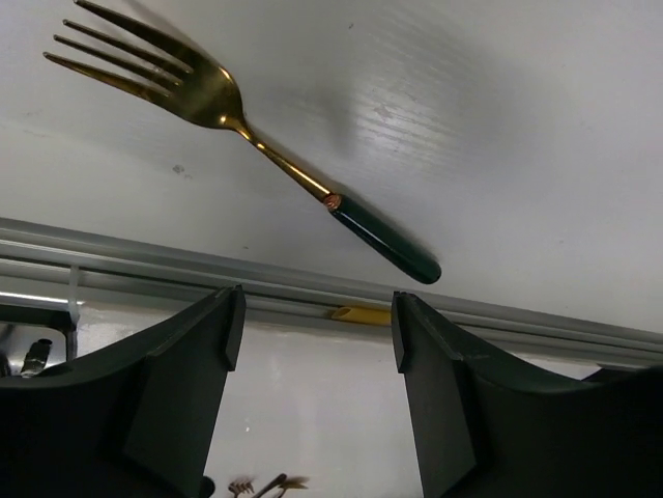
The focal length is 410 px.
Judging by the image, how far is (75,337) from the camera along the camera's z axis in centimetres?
21.8

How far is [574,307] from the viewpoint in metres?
0.291

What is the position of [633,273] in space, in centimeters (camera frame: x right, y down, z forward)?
(20.1, 1.4, 26.8)

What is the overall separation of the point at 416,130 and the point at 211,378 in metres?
0.118

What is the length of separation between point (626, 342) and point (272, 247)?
33.4cm

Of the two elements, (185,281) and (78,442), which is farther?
(185,281)

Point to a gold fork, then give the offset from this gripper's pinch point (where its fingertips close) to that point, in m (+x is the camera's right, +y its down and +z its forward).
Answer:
(249, 135), offset (-0.024, -0.060, 0.000)

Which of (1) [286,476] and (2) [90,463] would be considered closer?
(2) [90,463]

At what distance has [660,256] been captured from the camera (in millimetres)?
258

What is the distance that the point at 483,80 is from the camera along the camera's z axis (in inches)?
5.88

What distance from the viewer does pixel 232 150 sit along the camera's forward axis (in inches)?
6.16

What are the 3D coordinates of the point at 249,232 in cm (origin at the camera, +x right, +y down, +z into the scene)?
(-3.8, -0.9, 19.0)

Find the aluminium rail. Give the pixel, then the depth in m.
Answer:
[311,285], 0.225 m

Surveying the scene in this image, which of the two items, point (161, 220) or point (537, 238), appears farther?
point (537, 238)

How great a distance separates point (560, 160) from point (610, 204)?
0.176 feet

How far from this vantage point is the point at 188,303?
0.718 ft

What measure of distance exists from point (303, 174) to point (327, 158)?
12 mm

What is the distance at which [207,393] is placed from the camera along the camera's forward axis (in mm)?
119

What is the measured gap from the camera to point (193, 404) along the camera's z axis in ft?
0.349
